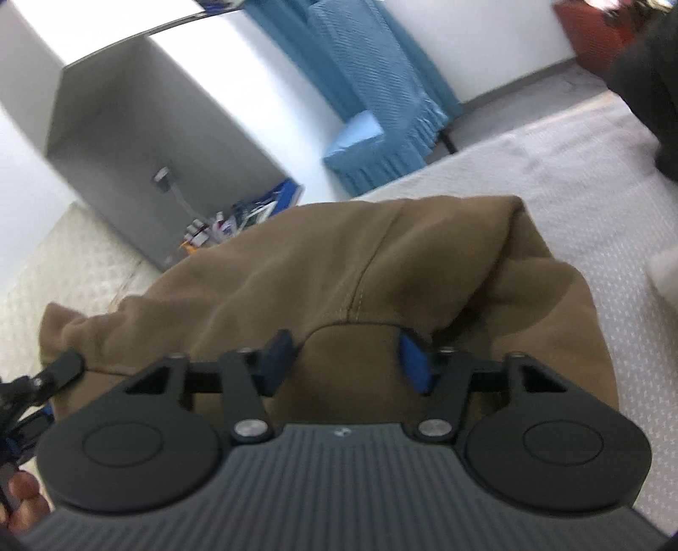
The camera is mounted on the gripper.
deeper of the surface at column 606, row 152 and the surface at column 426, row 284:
the surface at column 606, row 152
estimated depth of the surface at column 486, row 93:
59 in
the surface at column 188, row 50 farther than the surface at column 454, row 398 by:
32 in
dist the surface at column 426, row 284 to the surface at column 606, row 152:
11 in
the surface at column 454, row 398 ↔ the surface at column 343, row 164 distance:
51 in
